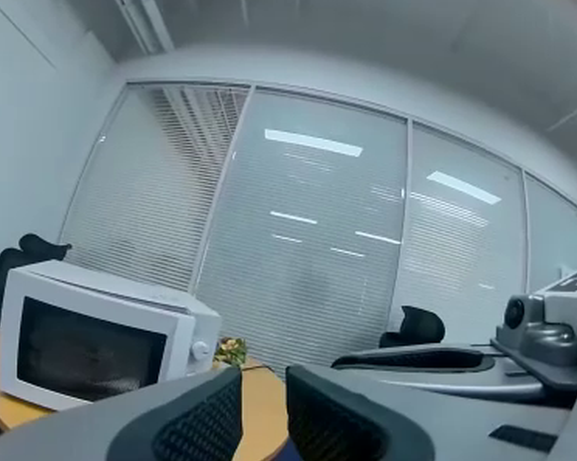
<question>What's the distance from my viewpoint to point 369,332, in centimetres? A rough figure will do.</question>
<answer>The camera is 113 cm from point 369,332.</answer>
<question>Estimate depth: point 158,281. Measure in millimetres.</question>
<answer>Depth: 1158 mm.</answer>
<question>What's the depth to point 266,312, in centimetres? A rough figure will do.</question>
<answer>113 cm or so.</answer>
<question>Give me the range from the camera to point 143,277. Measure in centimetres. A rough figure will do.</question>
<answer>It's 116 cm away.</answer>
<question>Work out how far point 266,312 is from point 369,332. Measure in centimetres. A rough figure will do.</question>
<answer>approx 55 cm</answer>
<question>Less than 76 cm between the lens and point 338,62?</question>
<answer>No.</answer>
